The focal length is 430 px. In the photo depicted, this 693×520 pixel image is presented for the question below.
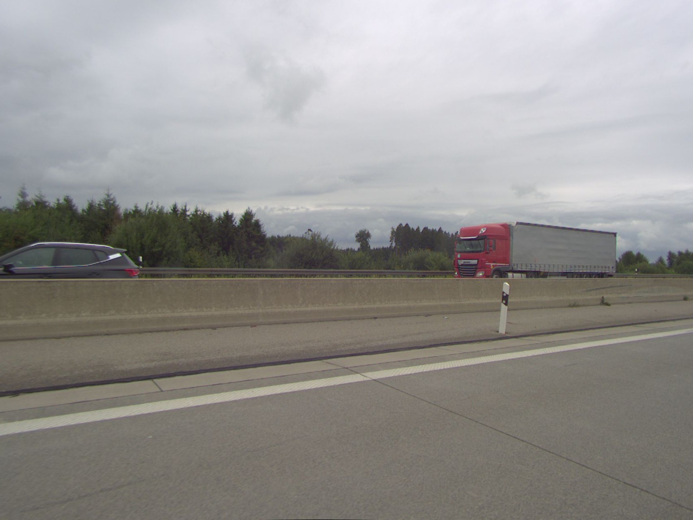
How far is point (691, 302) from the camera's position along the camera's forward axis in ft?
58.1

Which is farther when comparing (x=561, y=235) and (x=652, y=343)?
(x=561, y=235)

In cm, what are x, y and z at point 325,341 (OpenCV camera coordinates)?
(-38, 139, 760)

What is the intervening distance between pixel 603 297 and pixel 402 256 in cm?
5555

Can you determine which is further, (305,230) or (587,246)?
(305,230)

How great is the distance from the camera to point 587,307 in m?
13.8

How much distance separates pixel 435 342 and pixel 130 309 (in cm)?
555

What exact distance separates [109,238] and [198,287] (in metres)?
39.9

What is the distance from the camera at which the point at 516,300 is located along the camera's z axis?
13.2 meters

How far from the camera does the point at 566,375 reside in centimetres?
600

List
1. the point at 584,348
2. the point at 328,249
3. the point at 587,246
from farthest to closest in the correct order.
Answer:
the point at 328,249 > the point at 587,246 > the point at 584,348

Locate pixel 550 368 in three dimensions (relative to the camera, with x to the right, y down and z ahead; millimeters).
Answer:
(2933, 1508, 6323)

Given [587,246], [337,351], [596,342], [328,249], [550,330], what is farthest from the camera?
[328,249]

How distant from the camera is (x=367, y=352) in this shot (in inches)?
282

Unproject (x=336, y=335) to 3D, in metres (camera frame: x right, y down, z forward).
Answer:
(-0.20, 1.36, 7.98)

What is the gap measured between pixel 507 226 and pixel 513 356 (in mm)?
23590

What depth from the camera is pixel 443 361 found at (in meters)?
6.57

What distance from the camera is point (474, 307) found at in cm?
1209

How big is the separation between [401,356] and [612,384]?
9.07ft

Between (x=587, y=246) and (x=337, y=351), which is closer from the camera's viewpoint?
(x=337, y=351)

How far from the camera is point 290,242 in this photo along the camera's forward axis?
174 feet

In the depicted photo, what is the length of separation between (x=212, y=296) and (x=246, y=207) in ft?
165

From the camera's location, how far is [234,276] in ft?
27.3
